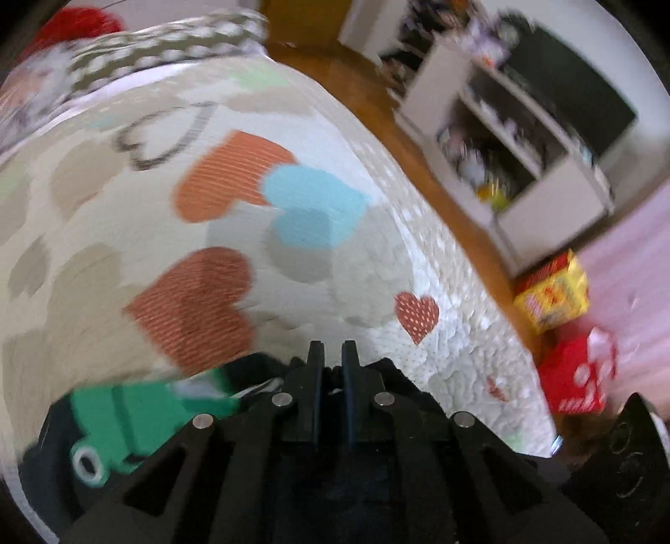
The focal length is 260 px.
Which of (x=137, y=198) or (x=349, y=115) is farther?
(x=349, y=115)

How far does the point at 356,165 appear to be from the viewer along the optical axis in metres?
0.244

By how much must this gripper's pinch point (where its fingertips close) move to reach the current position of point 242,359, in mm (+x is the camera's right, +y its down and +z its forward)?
(-54, 12, 12)

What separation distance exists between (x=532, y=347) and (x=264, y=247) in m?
1.373

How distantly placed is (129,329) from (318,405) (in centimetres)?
14.4

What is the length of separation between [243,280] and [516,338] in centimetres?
28.8

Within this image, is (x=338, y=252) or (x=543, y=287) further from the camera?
(x=543, y=287)

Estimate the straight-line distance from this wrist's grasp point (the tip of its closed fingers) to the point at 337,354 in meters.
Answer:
0.040

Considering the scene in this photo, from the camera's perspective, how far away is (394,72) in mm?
1490

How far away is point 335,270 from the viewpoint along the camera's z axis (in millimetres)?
193

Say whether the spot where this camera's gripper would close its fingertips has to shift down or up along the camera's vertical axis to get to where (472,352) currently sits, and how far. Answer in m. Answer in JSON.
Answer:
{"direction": "down", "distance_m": 0.030}

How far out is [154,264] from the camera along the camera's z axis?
0.154 meters

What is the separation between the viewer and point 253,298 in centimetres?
16.6

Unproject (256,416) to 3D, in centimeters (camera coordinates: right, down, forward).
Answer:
(-2.3, 4.1, 6.8)

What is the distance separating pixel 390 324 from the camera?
0.189 m

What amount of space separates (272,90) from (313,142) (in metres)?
0.143

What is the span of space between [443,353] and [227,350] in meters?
0.164

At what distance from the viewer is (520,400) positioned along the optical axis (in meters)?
0.191

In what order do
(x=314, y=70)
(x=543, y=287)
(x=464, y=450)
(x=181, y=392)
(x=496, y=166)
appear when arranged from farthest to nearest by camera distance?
(x=314, y=70)
(x=496, y=166)
(x=543, y=287)
(x=181, y=392)
(x=464, y=450)

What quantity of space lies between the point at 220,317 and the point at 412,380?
14.2cm

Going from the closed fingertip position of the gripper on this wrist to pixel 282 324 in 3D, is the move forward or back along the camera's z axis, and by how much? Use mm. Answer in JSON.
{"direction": "forward", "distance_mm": 35}

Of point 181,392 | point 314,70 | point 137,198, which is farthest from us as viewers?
point 314,70

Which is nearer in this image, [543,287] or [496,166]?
[543,287]

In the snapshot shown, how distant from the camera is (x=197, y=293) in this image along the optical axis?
0.512 ft

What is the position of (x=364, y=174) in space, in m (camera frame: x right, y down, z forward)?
(0.033, -0.107, 0.243)

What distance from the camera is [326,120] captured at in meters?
0.267

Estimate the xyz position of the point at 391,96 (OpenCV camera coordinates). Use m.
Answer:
(0.473, -1.476, 1.637)
